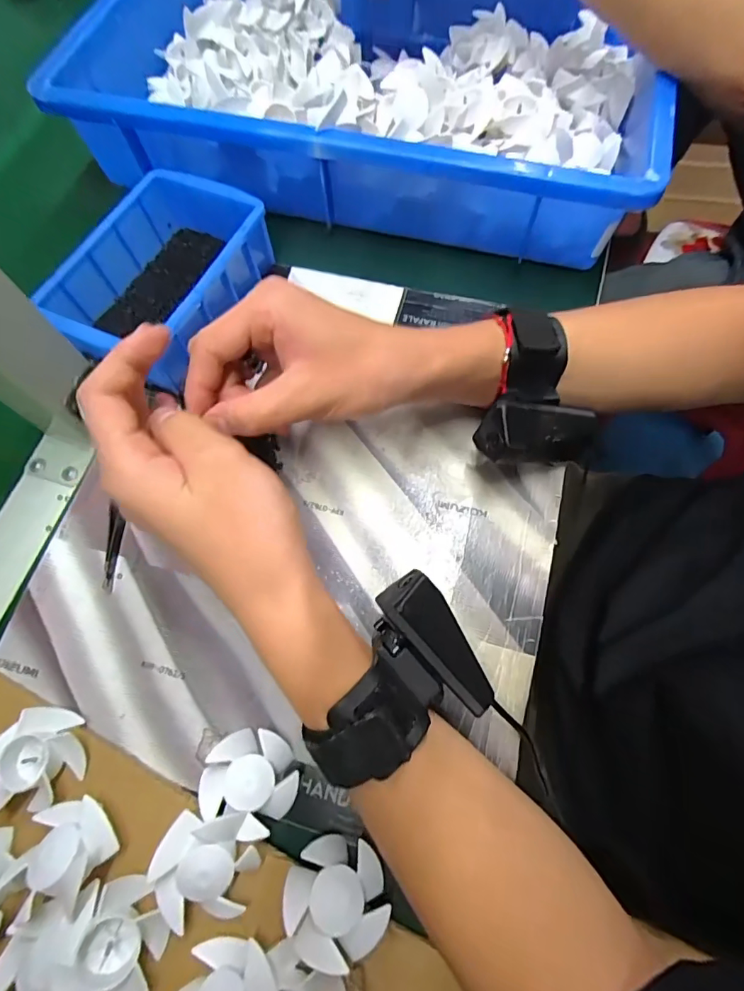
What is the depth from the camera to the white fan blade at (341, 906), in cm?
21.4
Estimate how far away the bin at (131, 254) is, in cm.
33.0
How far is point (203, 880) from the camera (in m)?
0.201
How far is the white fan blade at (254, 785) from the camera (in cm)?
23.9
